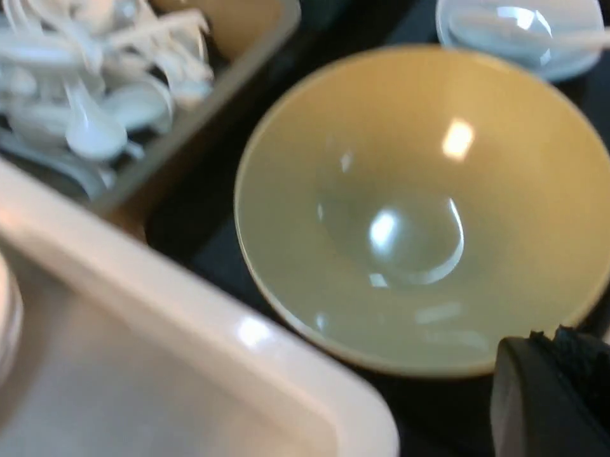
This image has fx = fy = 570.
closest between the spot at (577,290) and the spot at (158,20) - the spot at (577,290)
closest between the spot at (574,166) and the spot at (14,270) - the spot at (574,166)
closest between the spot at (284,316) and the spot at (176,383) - the spot at (284,316)
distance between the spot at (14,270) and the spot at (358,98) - 11 inches
